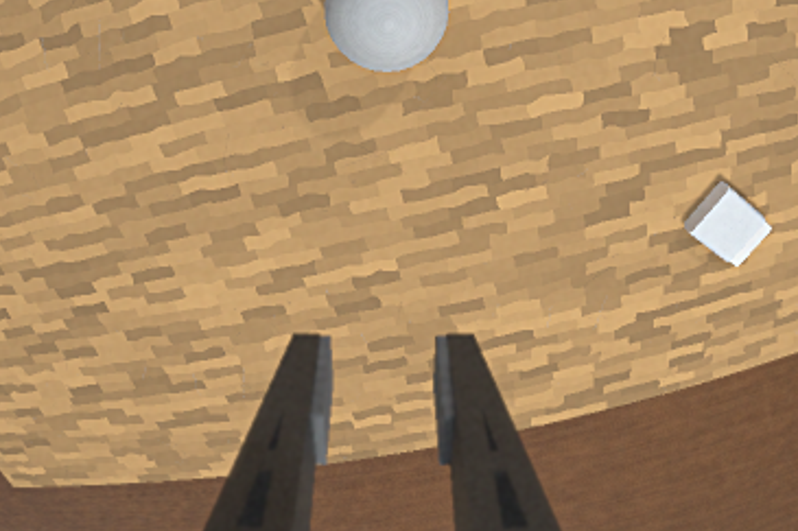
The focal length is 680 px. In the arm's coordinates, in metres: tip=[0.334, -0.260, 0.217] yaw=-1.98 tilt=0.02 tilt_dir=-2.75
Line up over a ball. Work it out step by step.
Ball: at (385, 9)
Spot straight below the gripper: (374, 28)
Offset right in the picture ≈ 0.004 m
Offset up in the picture ≈ 0.008 m
Picture right, in the arm's axes = (cos(yaw), sin(yaw)) = (cos(-1.98), sin(-1.98)) = (-0.398, -0.917)
Picture up, in the arm's axes = (-sin(yaw), cos(yaw)) = (0.917, -0.398)
Move = offset right * picture right + offset up * picture up = 0.004 * (-0.398, -0.917) + 0.008 * (0.917, -0.398) = (0.006, -0.007) m
New position = tip + move = (0.334, -0.260) + (0.006, -0.007) = (0.340, -0.267) m
Length of the move = sqrt(0.006^2 + (-0.007)^2) = 0.009 m
Lined up to begin with (within 0.02 m)? 0.009 < 0.02, so yes
